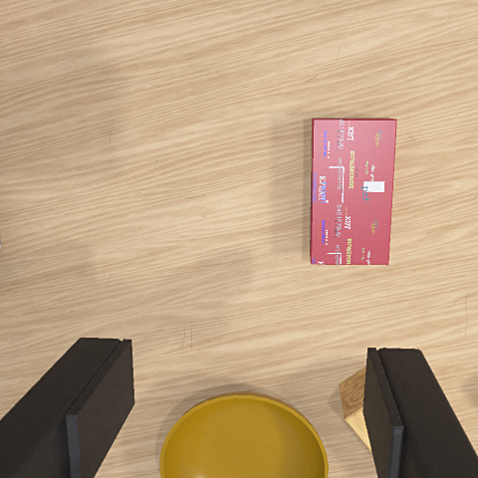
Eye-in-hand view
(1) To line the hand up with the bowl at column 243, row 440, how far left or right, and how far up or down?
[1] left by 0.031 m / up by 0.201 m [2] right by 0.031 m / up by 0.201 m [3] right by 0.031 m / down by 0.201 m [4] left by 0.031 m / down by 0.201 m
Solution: 4
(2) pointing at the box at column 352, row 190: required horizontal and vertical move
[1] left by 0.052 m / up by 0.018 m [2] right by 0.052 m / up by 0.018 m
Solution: 2
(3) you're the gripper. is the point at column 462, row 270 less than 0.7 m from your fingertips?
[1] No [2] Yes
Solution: 2
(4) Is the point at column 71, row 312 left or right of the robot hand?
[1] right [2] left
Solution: 2
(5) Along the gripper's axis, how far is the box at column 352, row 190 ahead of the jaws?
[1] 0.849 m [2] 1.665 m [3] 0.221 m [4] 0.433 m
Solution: 3
